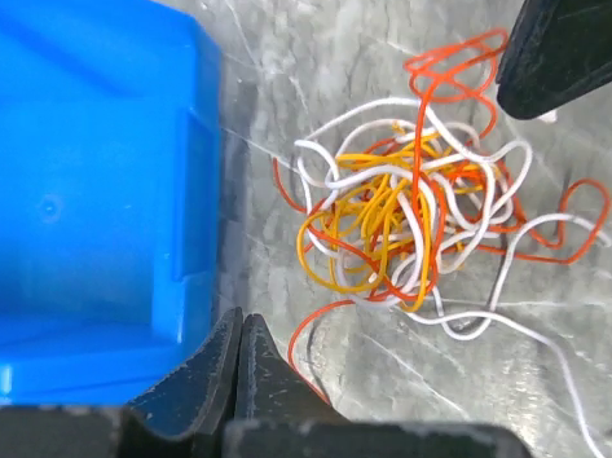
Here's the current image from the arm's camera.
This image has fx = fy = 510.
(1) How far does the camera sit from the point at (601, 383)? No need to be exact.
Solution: Roughly 9 inches from the viewpoint.
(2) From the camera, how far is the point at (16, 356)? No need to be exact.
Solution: Looks like 7 inches.
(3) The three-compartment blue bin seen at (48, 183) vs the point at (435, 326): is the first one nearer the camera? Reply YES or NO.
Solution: NO
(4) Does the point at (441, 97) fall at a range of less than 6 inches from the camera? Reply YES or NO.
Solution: NO
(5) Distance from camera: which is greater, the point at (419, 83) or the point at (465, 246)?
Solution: The point at (419, 83) sits farther back.
